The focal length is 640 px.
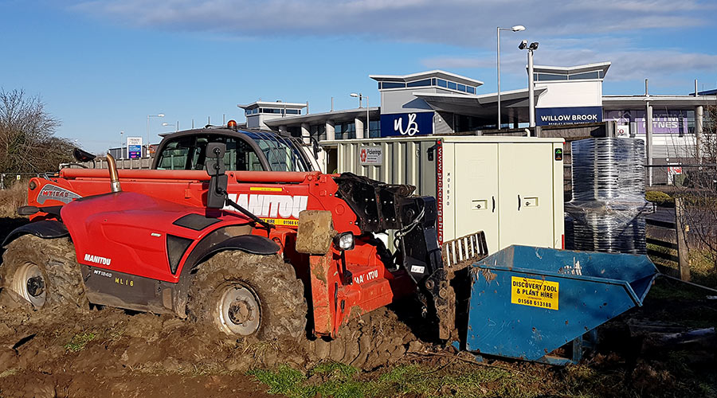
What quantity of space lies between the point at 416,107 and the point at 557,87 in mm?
9400

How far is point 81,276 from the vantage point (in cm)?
726

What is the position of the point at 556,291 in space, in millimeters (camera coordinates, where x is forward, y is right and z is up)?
(5605, 1724, -808)

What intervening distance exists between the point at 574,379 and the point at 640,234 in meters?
6.15

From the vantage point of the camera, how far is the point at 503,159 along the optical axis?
1107 cm

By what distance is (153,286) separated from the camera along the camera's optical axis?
662 centimetres

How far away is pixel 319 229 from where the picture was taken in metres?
5.84

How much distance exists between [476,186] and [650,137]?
21493mm

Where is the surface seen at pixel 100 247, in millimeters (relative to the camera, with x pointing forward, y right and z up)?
(7016, -2809, -534)

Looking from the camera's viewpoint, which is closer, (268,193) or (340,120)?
(268,193)

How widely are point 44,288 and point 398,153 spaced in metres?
6.02

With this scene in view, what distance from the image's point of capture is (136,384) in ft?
18.0

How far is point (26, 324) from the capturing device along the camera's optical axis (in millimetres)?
7363

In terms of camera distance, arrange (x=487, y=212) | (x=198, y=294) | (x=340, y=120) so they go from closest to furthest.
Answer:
1. (x=198, y=294)
2. (x=487, y=212)
3. (x=340, y=120)

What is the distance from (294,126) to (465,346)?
47762mm

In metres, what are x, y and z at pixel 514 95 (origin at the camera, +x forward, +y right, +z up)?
(36.56, 8.85, 5.91)

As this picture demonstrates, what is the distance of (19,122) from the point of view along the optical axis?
3294 centimetres

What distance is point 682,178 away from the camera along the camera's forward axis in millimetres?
13867

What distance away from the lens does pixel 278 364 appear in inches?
230

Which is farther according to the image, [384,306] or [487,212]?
[487,212]

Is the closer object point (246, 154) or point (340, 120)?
point (246, 154)

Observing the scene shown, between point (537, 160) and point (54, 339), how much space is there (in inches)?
320

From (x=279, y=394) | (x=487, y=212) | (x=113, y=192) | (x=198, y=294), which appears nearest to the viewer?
(x=279, y=394)
